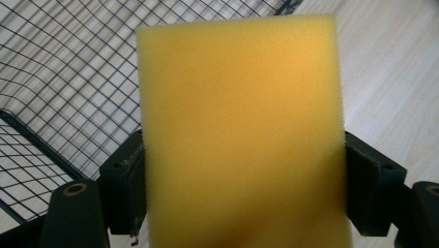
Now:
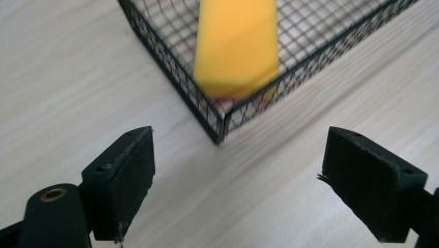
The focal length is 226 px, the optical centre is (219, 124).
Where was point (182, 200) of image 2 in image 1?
out of view
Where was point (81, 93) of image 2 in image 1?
out of view
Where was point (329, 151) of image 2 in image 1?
on the gripper
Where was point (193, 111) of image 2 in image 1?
hidden
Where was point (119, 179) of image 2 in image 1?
on the gripper
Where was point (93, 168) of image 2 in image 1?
on the gripper
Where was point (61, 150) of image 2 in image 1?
out of view
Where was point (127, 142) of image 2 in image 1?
on the gripper
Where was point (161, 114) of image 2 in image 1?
hidden
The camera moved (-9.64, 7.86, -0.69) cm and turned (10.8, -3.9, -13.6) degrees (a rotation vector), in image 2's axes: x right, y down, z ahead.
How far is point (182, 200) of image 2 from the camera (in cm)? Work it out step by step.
Match in image 1: out of view, so can't triangulate
Estimated depth ≈ 18.5 cm
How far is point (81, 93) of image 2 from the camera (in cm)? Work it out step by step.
Match in image 1: out of view, so can't triangulate
Estimated depth ≈ 21.0 cm
